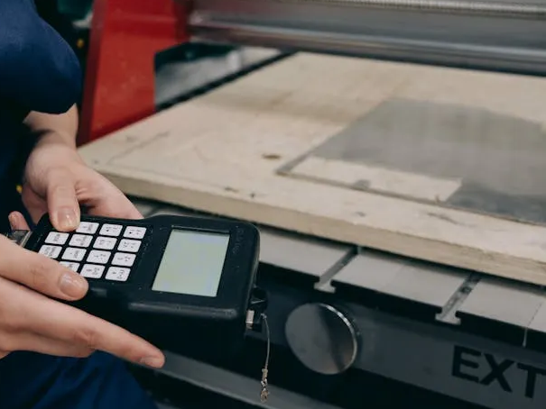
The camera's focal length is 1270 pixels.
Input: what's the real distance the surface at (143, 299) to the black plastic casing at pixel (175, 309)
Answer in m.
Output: 0.026m
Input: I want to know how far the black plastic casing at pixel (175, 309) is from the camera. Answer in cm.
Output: I'd say 85.7cm.
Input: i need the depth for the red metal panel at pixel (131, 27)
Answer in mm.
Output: That's 1386mm.
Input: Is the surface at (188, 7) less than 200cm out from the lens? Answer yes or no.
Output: yes
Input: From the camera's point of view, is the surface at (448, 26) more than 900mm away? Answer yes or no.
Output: yes
